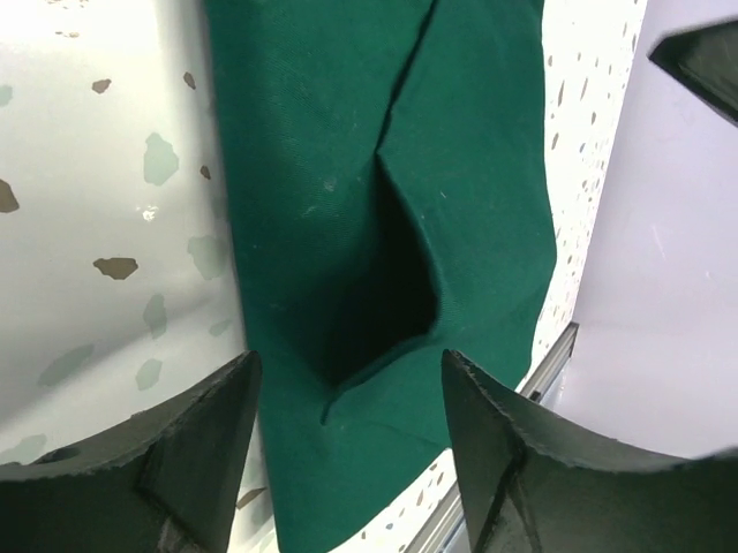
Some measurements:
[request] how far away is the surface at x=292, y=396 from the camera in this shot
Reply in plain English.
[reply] Seen from the camera, the surface at x=292, y=396 lies at a depth of 19.2 cm.
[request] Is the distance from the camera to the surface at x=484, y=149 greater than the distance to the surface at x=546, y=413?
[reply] Yes.
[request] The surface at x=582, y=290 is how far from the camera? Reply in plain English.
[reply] The camera sees the surface at x=582, y=290 at a depth of 79.3 cm.
